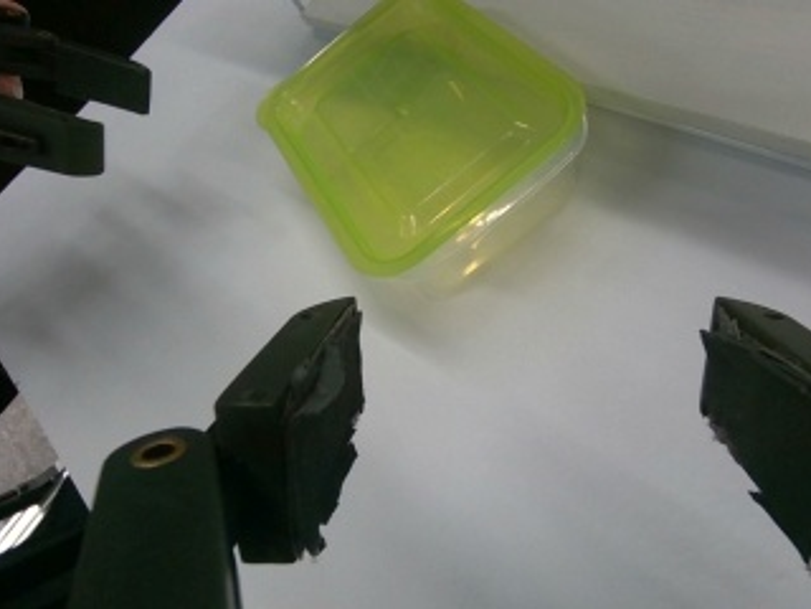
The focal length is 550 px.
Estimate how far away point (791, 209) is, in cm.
20.8
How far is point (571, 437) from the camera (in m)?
0.203
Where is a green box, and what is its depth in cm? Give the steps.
Pixel: (424, 125)
Edge pixels: (326, 220), (536, 52)
Size in pixels = √((536 - 326)² + (220 - 52)²) = 269 px
Physical size ≈ 11.0 cm
Distance = focal length × physical size / size in pixels = 550 × 11.0 / 269 = 22.5 cm
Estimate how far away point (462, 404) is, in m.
0.224
